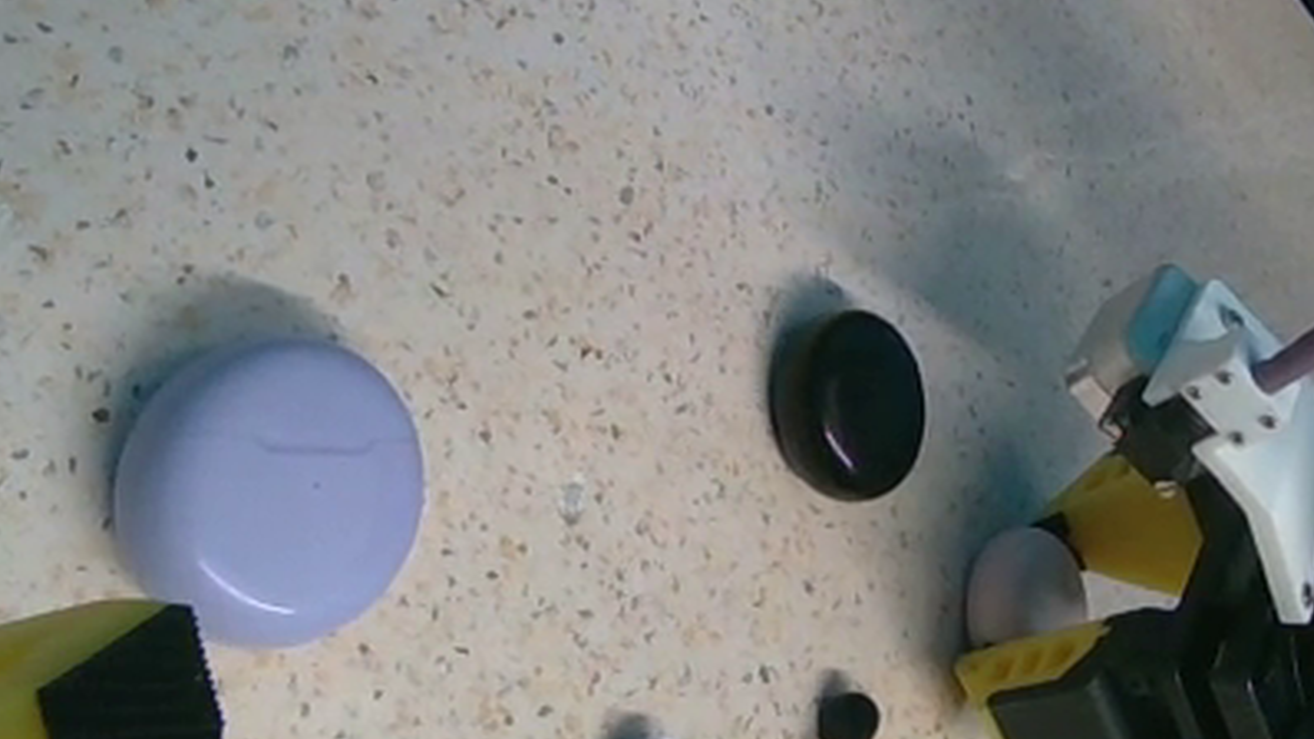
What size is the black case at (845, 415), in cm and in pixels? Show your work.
Physical size ≈ 4.7 cm
Edge pixels: (845, 311), (845, 499)
Size in the image = 499 − 311 = 188 px
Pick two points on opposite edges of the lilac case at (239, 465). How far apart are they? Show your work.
Physical size ≈ 4.8 cm
Edge pixels: (147, 404), (397, 570)
Size in the image = √((397 − 147)² + (570 − 404)²) = 300 px
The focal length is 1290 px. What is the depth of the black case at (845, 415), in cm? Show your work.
Depth = focal length × physical size / size in the image = 1290 × 4.7 / 188 = 32.2 cm
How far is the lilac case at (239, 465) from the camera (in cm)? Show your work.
Depth = focal length × physical size / size in the image = 1290 × 4.8 / 300 = 20.6 cm
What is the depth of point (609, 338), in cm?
28.6
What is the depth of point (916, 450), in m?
0.34
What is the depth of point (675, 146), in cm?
31.6
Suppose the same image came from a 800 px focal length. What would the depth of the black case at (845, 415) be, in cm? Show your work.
Depth = focal length × physical size / size in the image = 800 × 4.7 / 188 = 20.0 cm
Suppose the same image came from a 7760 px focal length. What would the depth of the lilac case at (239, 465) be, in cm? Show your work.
Depth = focal length × physical size / size in the image = 7760 × 4.8 / 300 = 124.2 cm
